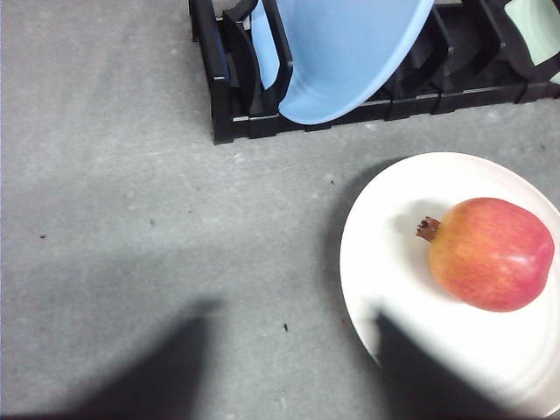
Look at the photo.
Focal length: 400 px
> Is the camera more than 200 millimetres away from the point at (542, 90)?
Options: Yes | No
Yes
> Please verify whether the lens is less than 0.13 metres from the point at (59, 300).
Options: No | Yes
No
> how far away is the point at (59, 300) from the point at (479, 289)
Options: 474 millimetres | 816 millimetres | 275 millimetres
275 millimetres
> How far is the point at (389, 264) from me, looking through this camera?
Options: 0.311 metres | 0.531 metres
0.311 metres
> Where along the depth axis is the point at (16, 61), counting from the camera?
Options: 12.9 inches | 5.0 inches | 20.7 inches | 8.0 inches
12.9 inches
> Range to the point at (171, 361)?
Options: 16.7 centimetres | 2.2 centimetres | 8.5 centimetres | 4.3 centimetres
8.5 centimetres
